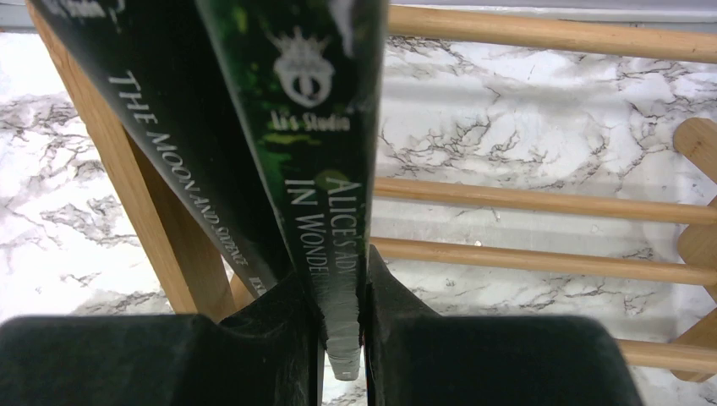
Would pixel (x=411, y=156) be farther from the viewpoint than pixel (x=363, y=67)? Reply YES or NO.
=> YES
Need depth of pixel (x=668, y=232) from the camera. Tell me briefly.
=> Looks like 31.5 centimeters.
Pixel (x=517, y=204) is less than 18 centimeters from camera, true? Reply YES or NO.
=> NO
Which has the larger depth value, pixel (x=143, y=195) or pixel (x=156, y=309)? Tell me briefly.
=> Pixel (x=156, y=309), I'd say.
